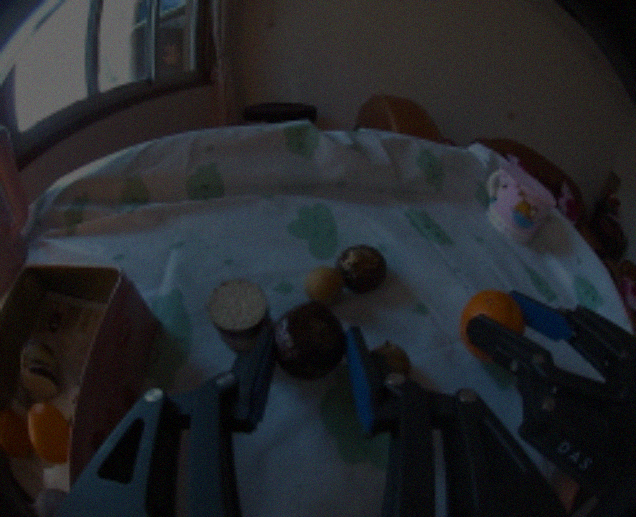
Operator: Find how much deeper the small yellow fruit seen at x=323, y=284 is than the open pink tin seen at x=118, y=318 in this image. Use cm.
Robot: About 5.6 cm
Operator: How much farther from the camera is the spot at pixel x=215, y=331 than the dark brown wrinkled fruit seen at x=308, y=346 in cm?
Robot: About 3.6 cm
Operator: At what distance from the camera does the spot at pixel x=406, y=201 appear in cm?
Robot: About 27.1 cm
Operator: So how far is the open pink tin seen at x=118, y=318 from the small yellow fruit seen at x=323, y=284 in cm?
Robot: About 12.2 cm
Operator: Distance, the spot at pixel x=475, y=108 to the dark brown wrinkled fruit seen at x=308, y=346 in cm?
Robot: About 276.8 cm
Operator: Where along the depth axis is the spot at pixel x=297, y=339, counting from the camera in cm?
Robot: About 10.4 cm
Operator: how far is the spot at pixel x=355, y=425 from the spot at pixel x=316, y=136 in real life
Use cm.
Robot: About 28.6 cm
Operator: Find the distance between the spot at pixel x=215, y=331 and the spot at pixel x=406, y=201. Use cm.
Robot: About 25.1 cm
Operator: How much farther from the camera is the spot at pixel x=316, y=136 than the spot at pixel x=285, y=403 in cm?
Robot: About 14.4 cm
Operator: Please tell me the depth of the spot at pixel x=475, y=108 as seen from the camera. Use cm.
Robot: About 158.5 cm
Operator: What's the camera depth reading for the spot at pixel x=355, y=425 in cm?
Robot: About 10.7 cm
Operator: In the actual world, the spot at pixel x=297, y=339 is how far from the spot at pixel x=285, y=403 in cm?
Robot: About 4.1 cm
